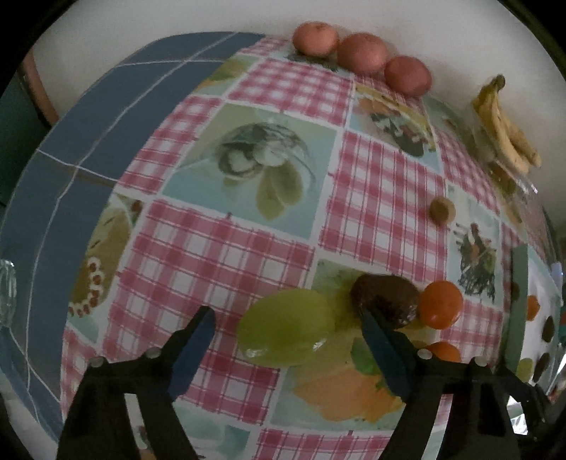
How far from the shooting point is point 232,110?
174mm

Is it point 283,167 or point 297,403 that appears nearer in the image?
point 297,403

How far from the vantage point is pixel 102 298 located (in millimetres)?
112

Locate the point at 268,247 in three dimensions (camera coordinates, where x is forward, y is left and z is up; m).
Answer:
(0.140, 0.012, 0.001)

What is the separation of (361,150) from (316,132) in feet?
0.144

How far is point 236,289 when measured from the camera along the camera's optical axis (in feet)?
0.425

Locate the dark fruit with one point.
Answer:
[386, 299]

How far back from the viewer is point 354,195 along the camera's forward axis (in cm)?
16.1

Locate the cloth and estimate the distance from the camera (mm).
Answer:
(230, 255), 135 mm

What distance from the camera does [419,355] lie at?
65mm

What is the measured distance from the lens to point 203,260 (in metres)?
0.132

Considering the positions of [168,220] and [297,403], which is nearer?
[297,403]

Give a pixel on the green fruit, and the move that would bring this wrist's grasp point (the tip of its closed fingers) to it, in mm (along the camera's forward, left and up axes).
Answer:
[287, 327], offset (-35, 0, -2)

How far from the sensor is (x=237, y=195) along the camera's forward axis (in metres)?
0.148

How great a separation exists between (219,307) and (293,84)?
0.238 m

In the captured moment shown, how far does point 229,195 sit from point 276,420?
156mm

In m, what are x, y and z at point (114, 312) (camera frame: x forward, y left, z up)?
(0.111, 0.119, -0.045)

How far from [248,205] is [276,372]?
0.112 m

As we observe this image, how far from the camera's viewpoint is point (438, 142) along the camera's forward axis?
206 mm
